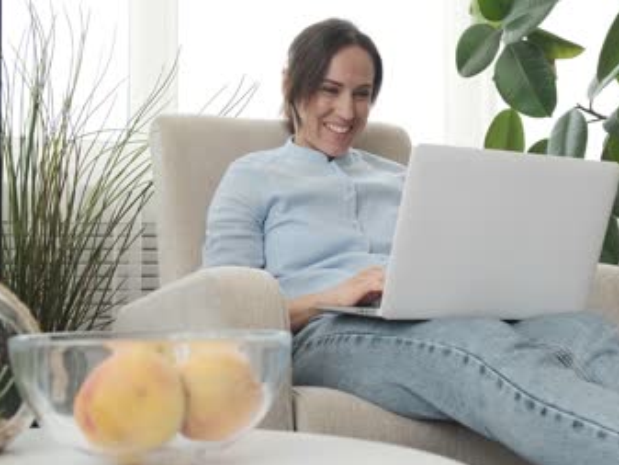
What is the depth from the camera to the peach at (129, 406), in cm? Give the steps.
Opposite edges: (128, 341), (128, 455)
Actual size parallel to the image plane ≈ 7.5 cm
Size in the image = 455 - 341 = 114 px
Focal length ≈ 1240 px
Distance from the camera = focal length * actual size / size in the image = 1240 * 7.5 / 114 = 81.6 cm
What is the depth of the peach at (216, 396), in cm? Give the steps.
Opposite edges: (220, 341), (220, 440)
Actual size parallel to the image plane ≈ 6.9 cm
Size in the image = 440 - 341 = 99 px
Distance from the camera = focal length * actual size / size in the image = 1240 * 6.9 / 99 = 86.4 cm
